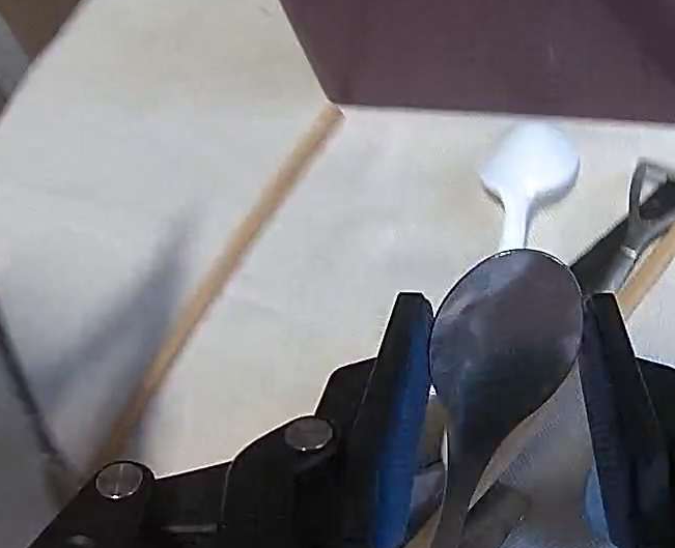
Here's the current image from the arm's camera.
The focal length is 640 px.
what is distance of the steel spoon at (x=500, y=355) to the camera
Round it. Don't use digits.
thirteen centimetres

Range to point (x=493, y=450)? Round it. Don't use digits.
thirteen centimetres

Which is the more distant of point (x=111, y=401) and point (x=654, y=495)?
point (x=111, y=401)

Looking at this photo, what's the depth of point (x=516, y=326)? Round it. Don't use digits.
thirteen centimetres

